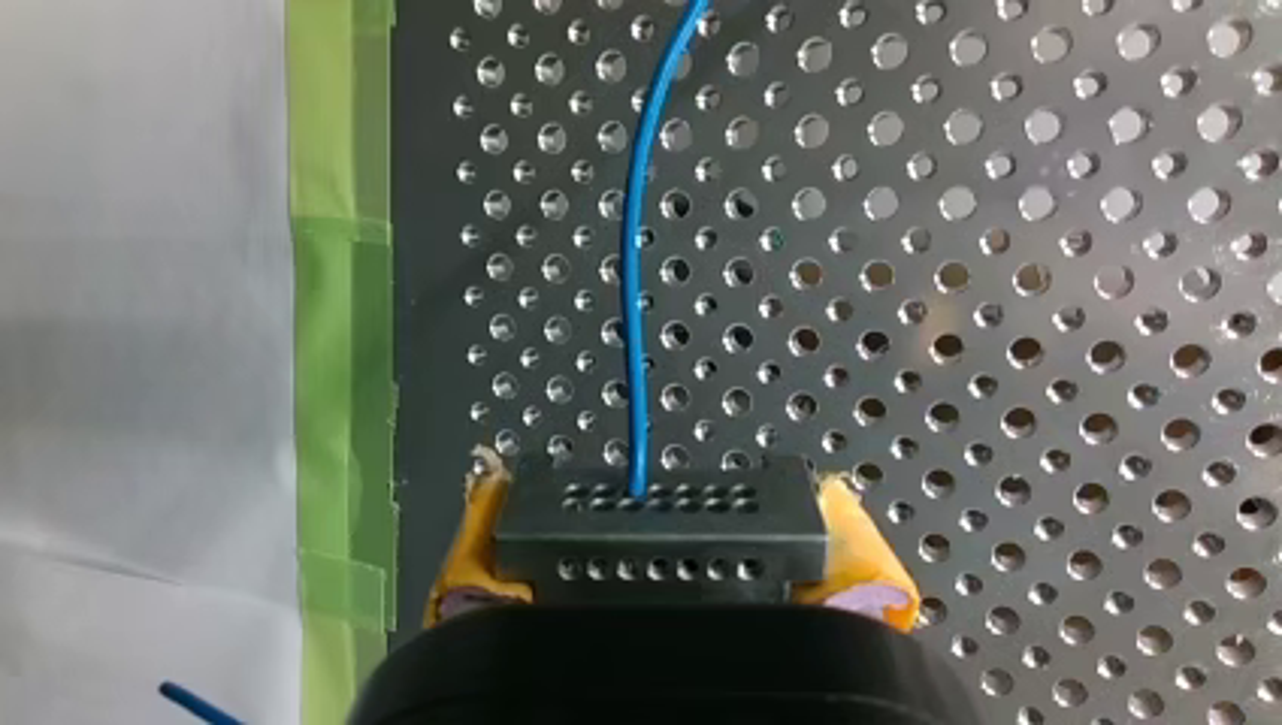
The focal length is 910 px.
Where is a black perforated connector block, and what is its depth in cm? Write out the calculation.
Location: (718, 539)
Opposite edges: (497, 531), (823, 531)
Span in the image = 823 − 497 = 326 px
True span ≈ 3.9 cm
Depth = focal length × true span / span in the image = 910 × 3.9 / 326 = 10.9 cm
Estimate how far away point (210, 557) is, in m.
0.372
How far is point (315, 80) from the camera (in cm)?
30.5
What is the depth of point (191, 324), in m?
0.352
